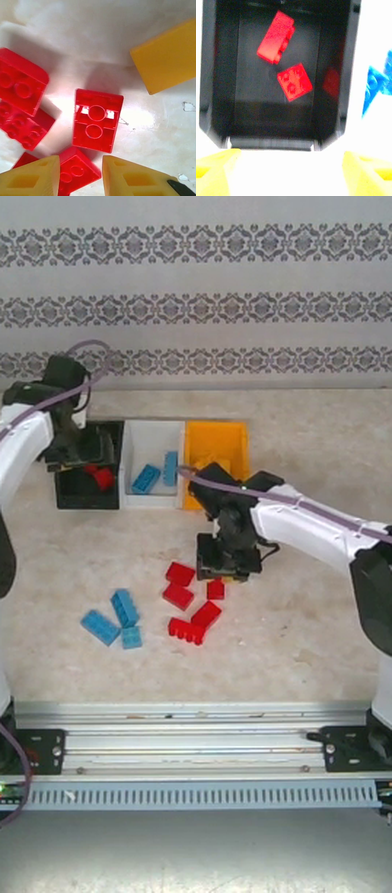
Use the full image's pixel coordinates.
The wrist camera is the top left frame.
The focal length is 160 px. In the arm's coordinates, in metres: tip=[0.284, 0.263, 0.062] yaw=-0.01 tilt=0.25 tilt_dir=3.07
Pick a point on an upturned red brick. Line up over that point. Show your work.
Upturned red brick: at (96, 120)
Going straight down, the gripper lands at: (91, 130)
Offset right in the picture ~ 0.003 m
Offset up in the picture ~ 0.009 m
Picture right, in the arm's axes = (cos(yaw), sin(yaw)) = (cos(-0.01), sin(-0.01)) = (1.000, -0.010)
Picture up, in the arm's axes = (-sin(yaw), cos(yaw)) = (0.010, 1.000)
Move = offset right * picture right + offset up * picture up = 0.003 * (1.000, -0.010) + 0.009 * (0.010, 1.000) = (0.003, 0.009) m
New position = tip + move = (0.284, 0.263) + (0.003, 0.009) = (0.287, 0.272) m
Length of the move = sqrt(0.003**2 + 0.009**2) = 0.009 m
Lined up before the move (within 0.02 m)? 0.009 < 0.02, so yes
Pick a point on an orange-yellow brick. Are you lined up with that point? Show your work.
Orange-yellow brick: at (173, 56)
Going straight down, the gripper lands at: (91, 130)
Offset right in the picture ~ 0.046 m
Offset up in the picture ~ 0.054 m
Picture right, in the arm's axes = (cos(yaw), sin(yaw)) = (cos(-0.01), sin(-0.01)) = (1.000, -0.010)
Picture up, in the arm's axes = (-sin(yaw), cos(yaw)) = (0.010, 1.000)
Move = offset right * picture right + offset up * picture up = 0.046 * (1.000, -0.010) + 0.054 * (0.010, 1.000) = (0.047, 0.054) m
New position = tip + move = (0.284, 0.263) + (0.047, 0.054) = (0.331, 0.317) m
Length of the move = sqrt(0.047**2 + 0.054**2) = 0.072 m
Lined up (within 0.02 m)? 0.072 >= 0.02, so no
